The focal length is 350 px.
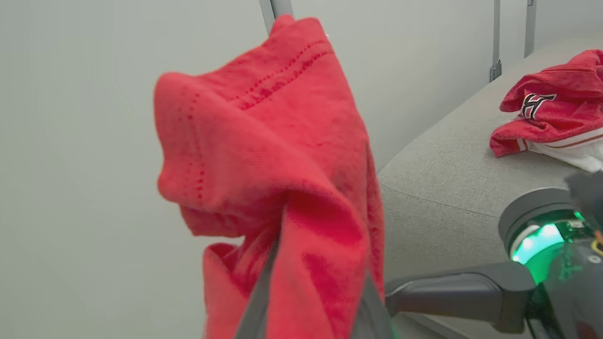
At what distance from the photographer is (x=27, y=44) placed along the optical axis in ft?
1.417

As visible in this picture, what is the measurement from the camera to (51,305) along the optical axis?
48.2 cm

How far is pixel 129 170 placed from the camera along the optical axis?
533 mm

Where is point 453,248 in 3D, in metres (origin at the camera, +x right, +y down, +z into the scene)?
(0.207, 0.107, 0.452)

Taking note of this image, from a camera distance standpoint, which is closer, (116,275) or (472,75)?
(116,275)

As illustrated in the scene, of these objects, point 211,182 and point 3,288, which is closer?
point 211,182

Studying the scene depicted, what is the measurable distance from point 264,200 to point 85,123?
492 mm

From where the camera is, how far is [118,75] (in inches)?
19.89

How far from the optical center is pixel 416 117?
3.560 ft

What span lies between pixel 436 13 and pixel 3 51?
3.438ft

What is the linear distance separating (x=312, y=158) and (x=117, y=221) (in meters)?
0.518

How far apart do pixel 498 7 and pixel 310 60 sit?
62.97 inches

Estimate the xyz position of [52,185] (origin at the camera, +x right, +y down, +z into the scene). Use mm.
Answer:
(-329, 21, 468)

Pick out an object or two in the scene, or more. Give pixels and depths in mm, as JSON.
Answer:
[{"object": "grey seat", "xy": [457, 173], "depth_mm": 491}]

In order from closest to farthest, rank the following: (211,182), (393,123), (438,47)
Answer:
(211,182) < (393,123) < (438,47)

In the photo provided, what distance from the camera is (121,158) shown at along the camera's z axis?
0.523 meters

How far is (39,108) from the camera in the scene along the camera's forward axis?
448mm

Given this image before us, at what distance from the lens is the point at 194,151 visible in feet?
0.339
